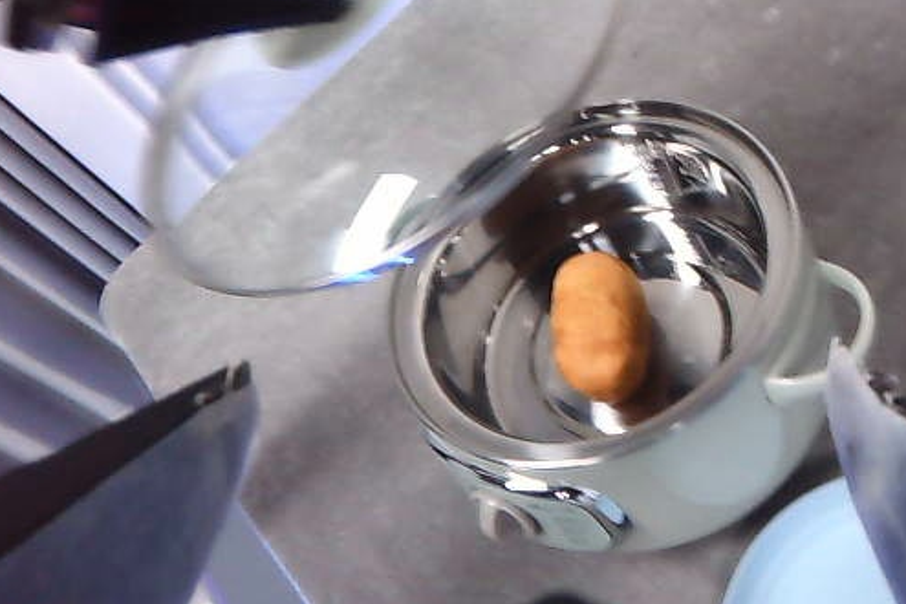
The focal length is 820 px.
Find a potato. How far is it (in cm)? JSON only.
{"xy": [601, 326], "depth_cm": 45.7}
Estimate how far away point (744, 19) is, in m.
0.718
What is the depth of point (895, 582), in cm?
11.3
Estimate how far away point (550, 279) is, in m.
0.554
